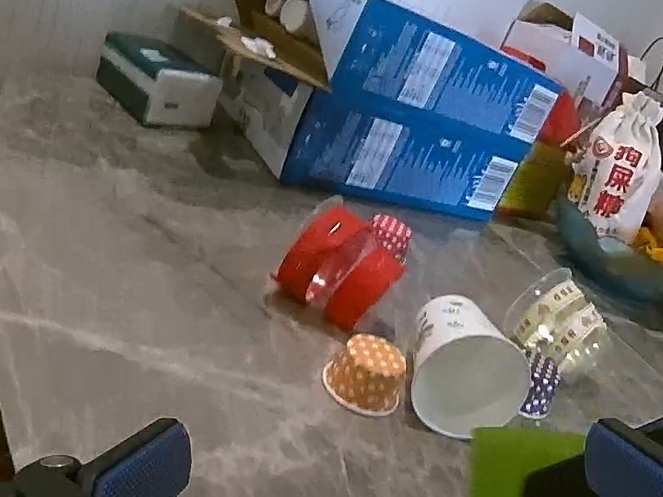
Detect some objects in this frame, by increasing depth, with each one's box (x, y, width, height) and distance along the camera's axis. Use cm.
orange polka-dot baking cup: [322, 334, 84, 83]; 34.1 cm
white paper cup: [410, 295, 120, 145]; 34.8 cm
red polka-dot baking cup: [370, 214, 42, 49]; 52.8 cm
small white green box: [96, 32, 126, 96]; 55.9 cm

